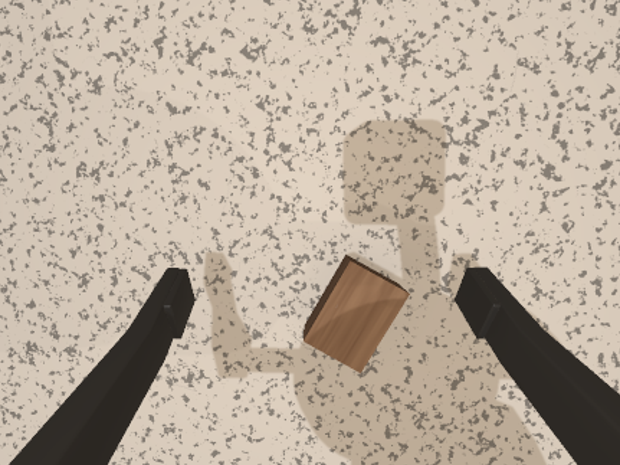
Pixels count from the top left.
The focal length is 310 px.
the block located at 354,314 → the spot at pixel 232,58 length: 11.4 centimeters
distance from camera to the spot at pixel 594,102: 12.8 centimeters
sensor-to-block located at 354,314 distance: 11.9 centimeters
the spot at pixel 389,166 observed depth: 13.0 centimeters
